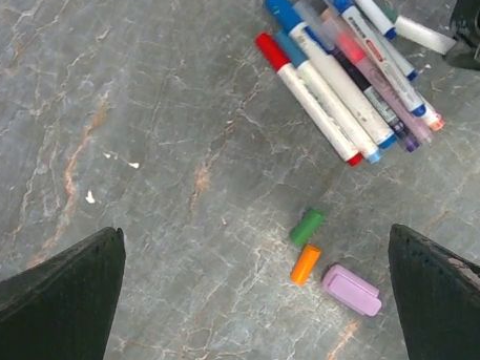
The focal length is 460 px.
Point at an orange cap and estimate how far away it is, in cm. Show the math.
Location: (310, 254)
Endpoints: (295, 283), (313, 247)
Apparent span = sqrt((313 - 295)**2 + (283 - 247)**2) = 40 px
True span ~ 3.2 cm
Distance from the camera = focal length * true span / apparent span = 460 * 3.2 / 40 = 36.8 cm
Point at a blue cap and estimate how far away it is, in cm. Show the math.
Location: (294, 55)
Endpoints: (278, 32), (301, 63)
Apparent span = sqrt((301 - 278)**2 + (63 - 32)**2) = 39 px
True span ~ 2.9 cm
Distance from the camera = focal length * true span / apparent span = 460 * 2.9 / 39 = 34.2 cm
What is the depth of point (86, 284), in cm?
11.6
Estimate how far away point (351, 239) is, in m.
0.356
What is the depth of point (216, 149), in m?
0.362
